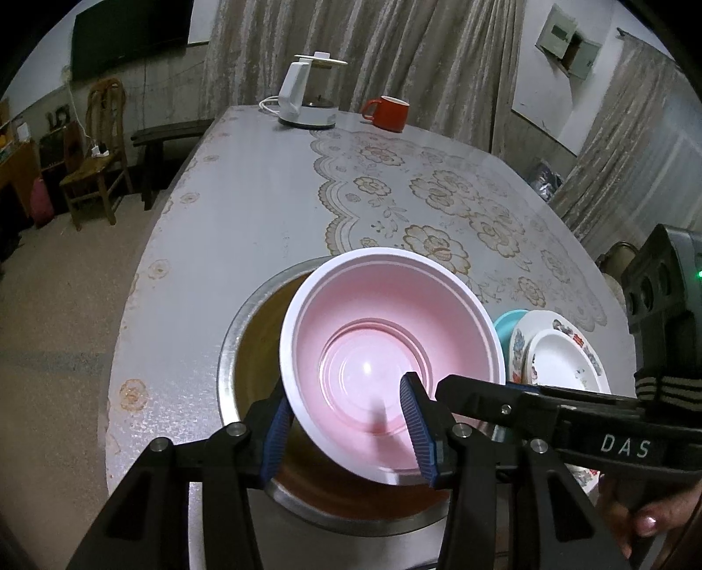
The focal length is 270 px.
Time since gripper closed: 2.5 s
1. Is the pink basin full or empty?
Empty
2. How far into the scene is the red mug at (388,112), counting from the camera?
55.3 cm
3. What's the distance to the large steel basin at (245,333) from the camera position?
14.1 cm
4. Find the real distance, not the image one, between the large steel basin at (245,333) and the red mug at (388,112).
67.3 cm
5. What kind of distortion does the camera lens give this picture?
Wide-angle, fisheye-like curving
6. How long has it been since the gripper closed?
2.5 seconds
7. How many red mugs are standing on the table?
One
